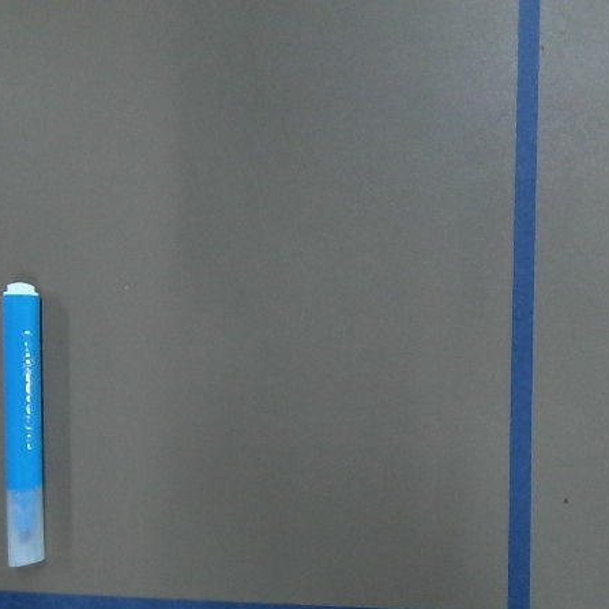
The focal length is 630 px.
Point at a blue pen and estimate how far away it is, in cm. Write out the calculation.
Pixel: (25, 424)
Endpoints: (21, 282), (25, 565)
Span in the image = √((25 - 21)² + (565 - 282)²) = 283 px
Physical span ≈ 13.5 cm
Distance = focal length · physical span / span in the image = 630 · 13.5 / 283 = 30.1 cm
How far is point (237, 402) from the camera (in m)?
0.303
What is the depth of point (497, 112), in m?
0.303
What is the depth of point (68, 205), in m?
0.314
